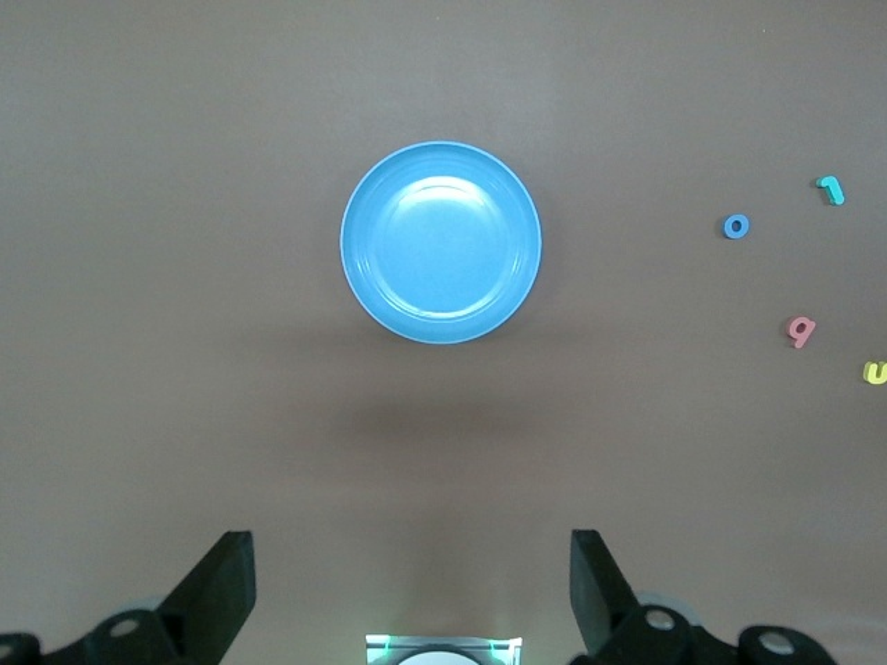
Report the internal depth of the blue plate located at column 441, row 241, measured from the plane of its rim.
around 0.7 inches

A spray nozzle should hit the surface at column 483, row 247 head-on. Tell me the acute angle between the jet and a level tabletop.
around 89 degrees

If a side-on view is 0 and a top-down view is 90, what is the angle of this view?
around 77 degrees

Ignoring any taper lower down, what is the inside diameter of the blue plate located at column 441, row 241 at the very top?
around 7.3 inches

